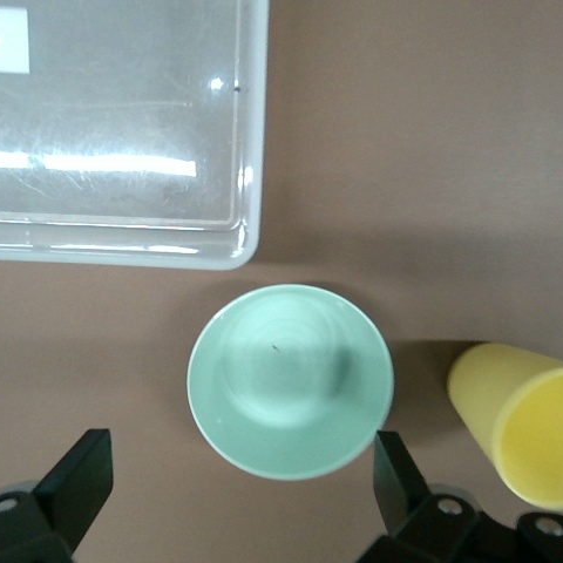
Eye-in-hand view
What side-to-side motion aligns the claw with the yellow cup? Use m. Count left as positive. -0.183
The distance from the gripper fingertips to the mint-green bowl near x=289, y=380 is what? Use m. 0.146
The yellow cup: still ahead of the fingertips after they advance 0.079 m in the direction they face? Yes.
